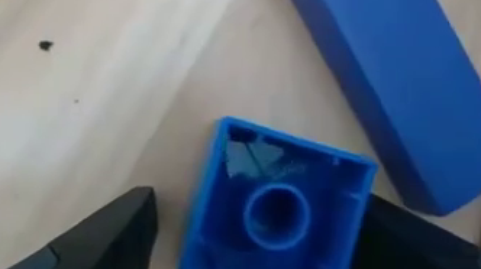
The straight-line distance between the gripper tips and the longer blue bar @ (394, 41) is 48 millimetres.
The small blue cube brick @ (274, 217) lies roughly 16 millimetres from the fingertips.
